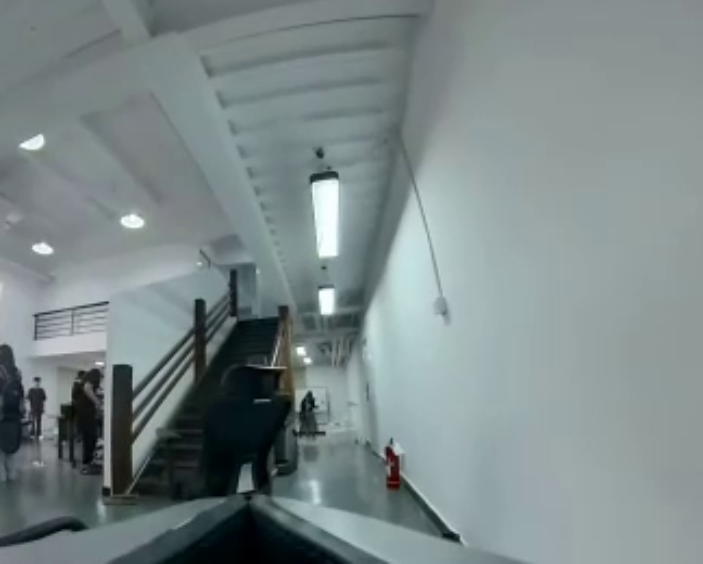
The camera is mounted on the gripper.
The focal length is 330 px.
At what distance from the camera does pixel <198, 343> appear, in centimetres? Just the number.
415
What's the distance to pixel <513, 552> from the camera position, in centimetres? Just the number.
96
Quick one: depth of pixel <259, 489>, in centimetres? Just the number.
141
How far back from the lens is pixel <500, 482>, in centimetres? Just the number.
116
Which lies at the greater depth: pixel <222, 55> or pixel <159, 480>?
pixel <159, 480>
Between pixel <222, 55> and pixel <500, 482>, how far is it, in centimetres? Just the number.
232
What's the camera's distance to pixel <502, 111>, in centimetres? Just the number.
103
